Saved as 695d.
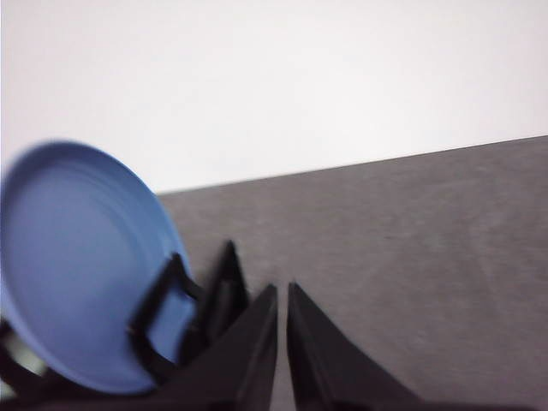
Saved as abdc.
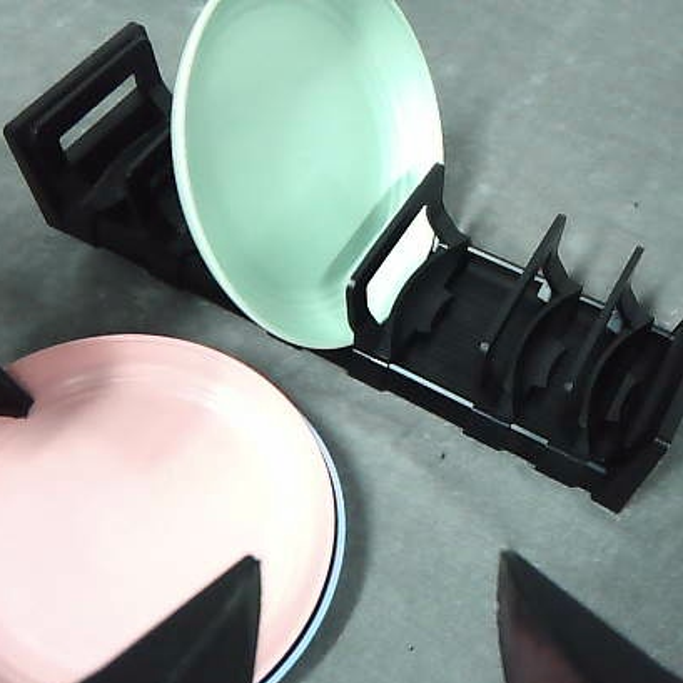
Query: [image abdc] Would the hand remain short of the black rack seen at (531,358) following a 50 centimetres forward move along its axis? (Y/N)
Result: N.
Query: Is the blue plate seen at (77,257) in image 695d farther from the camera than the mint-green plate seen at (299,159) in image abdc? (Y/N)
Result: N.
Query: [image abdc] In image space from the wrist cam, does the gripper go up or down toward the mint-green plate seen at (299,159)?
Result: Up.
